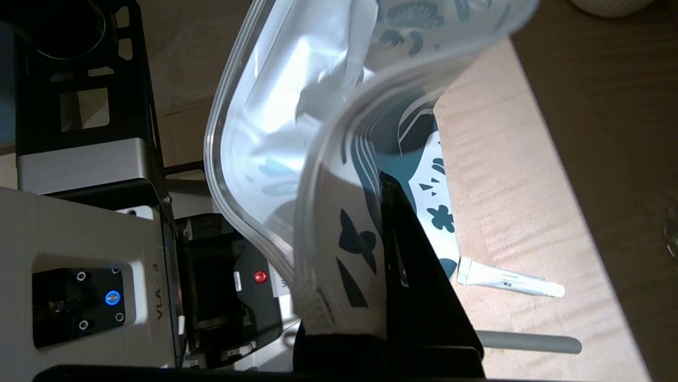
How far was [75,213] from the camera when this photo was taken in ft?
0.860

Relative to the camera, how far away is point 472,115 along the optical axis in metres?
0.279

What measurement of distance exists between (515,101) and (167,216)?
1.342ft

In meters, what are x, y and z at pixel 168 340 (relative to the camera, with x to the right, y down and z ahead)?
(-0.190, 0.165, 0.374)

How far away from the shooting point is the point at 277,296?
736 mm

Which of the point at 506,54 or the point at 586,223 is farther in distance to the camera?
the point at 506,54

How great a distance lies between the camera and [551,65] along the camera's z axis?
29.1cm

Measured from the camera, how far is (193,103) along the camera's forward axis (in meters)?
1.110

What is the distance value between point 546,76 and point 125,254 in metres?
0.413

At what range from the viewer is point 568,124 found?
279mm

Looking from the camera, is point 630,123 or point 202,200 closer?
point 630,123

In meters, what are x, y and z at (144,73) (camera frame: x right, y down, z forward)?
(-0.261, -0.155, 0.452)

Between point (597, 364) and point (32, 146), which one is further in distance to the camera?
point (32, 146)

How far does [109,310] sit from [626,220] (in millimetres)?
512

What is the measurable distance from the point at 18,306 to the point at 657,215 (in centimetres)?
44.0

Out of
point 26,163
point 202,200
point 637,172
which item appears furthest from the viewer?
point 202,200

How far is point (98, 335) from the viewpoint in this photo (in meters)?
0.265

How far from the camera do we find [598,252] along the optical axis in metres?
0.256

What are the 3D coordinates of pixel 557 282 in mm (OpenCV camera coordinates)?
(159, 68, 251)

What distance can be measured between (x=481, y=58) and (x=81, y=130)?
45.7 cm

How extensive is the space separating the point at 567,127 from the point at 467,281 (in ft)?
0.503

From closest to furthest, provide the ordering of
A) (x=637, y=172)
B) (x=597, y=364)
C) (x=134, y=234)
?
(x=597, y=364)
(x=637, y=172)
(x=134, y=234)

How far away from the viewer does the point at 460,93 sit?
284mm
